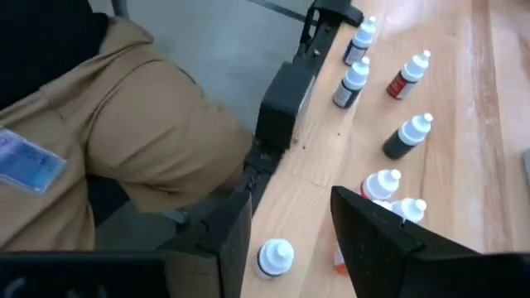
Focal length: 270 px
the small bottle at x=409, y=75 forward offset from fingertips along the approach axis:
150 mm
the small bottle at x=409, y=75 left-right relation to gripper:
right
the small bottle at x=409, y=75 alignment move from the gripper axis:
right 116 mm / up 34 mm
